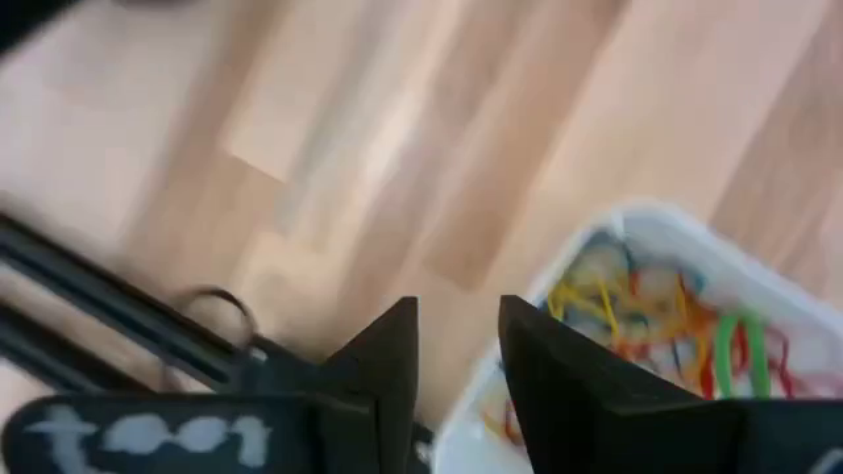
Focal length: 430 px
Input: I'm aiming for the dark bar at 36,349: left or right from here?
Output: left
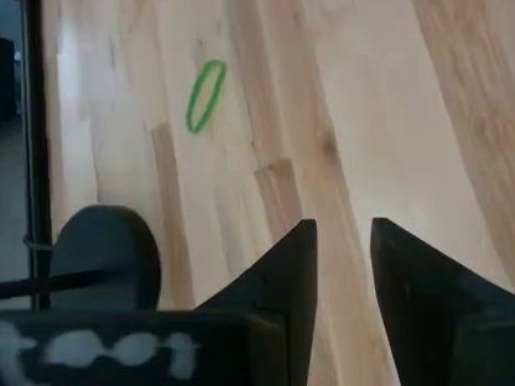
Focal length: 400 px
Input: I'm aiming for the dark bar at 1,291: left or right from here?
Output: left
